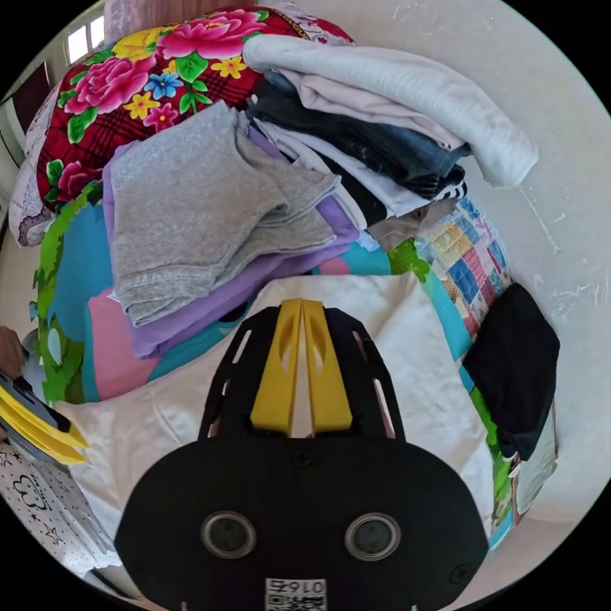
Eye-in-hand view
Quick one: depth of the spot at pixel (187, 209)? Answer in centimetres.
19.7 centimetres
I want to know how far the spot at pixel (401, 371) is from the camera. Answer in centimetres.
23.6 centimetres
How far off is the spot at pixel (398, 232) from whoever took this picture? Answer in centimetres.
25.7 centimetres
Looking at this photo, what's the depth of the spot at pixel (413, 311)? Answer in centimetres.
24.3 centimetres
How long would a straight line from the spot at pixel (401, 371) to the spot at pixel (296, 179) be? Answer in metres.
0.276 metres
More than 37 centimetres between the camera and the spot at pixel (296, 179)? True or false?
False
